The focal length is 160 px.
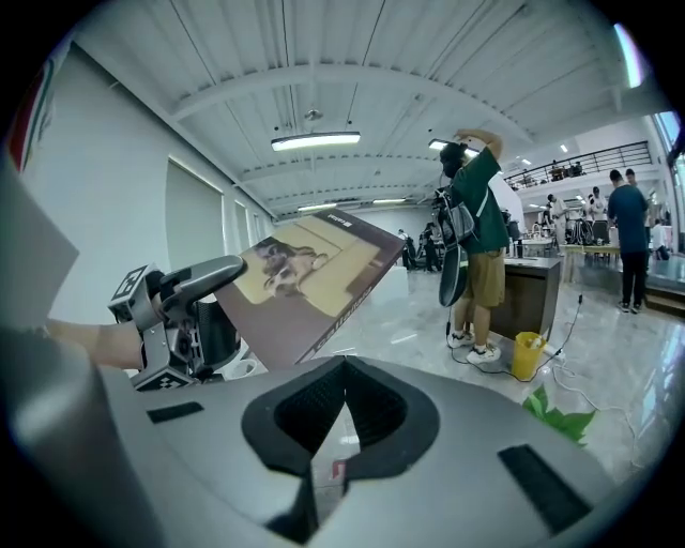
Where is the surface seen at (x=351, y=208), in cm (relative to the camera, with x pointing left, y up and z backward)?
(-19.2, 218.2, -492.6)

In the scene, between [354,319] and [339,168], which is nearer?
[354,319]

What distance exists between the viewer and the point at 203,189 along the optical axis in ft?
6.177

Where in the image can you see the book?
(311,283)

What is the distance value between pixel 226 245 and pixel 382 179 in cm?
398.1

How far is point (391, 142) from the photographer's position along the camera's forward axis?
2.364 meters

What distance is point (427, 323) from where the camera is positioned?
1.798 metres

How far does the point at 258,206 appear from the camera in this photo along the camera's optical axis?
3.854 meters

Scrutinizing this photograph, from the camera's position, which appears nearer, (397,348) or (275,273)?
(275,273)

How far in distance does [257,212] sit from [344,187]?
8.056 feet

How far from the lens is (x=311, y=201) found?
439.4 cm

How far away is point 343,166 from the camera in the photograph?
9.208 ft

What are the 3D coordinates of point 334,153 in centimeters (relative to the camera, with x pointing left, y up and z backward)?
(20.6, 228.3, -257.6)

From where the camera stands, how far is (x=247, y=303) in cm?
15.9

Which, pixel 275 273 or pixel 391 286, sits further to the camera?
pixel 391 286

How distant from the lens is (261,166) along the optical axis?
248.9cm

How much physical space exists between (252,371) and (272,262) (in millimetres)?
1333

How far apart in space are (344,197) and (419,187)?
7.726 feet
